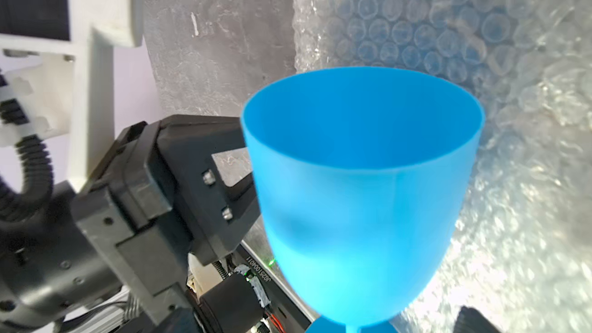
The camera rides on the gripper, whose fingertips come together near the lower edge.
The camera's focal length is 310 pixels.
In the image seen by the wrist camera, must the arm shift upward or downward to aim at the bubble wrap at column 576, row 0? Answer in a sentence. In the gripper's camera frame, the direction toward the bubble wrap is up.
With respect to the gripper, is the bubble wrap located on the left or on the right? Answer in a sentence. In the photo, the bubble wrap is found to the right of the gripper.
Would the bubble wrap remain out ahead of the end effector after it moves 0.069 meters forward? no
